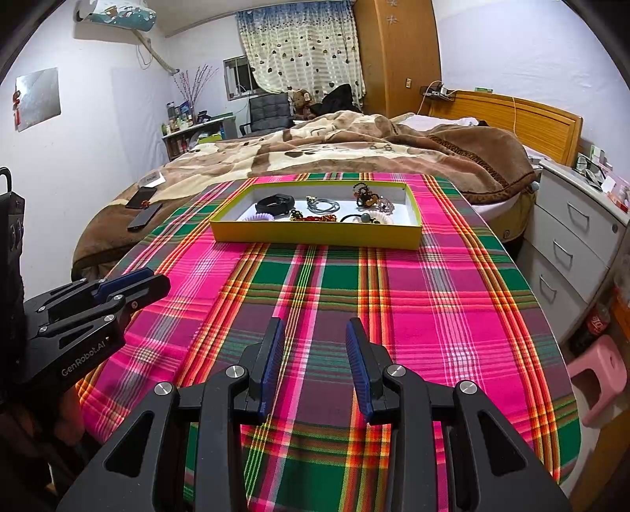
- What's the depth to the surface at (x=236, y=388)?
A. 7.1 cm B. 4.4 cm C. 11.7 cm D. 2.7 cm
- A
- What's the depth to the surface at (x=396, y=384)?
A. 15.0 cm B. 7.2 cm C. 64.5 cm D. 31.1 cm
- B
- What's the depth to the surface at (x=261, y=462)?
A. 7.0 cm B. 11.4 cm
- B
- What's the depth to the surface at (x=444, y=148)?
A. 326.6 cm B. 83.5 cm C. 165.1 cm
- B
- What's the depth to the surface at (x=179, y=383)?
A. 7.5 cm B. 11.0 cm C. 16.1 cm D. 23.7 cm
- C
